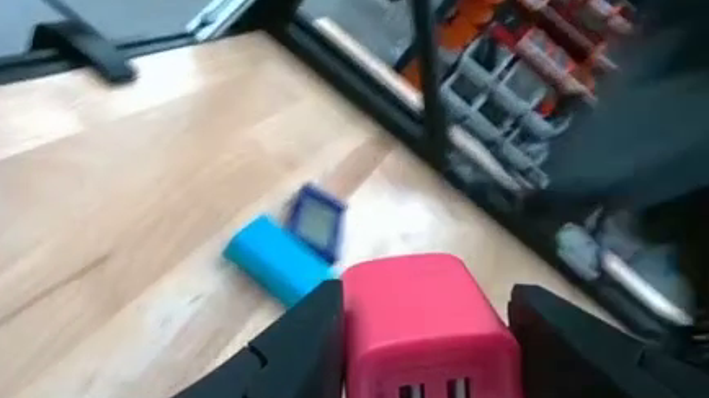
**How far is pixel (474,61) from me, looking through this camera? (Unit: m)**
2.191 m

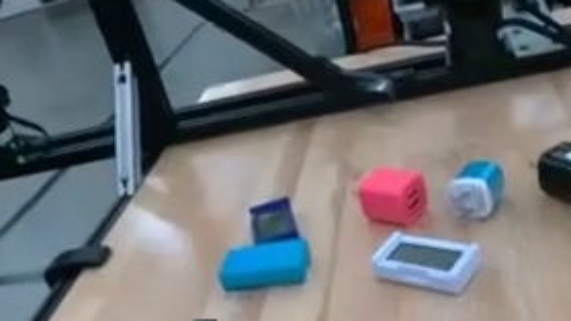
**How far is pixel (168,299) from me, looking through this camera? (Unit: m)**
0.488 m

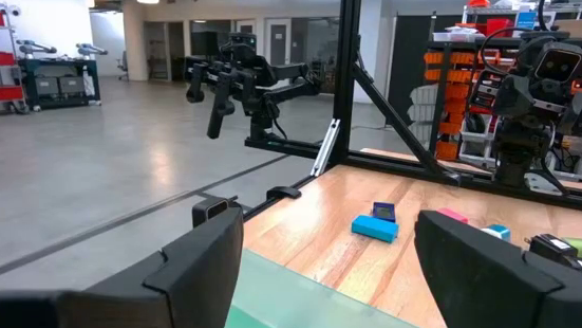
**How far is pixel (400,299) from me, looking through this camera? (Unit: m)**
0.365 m

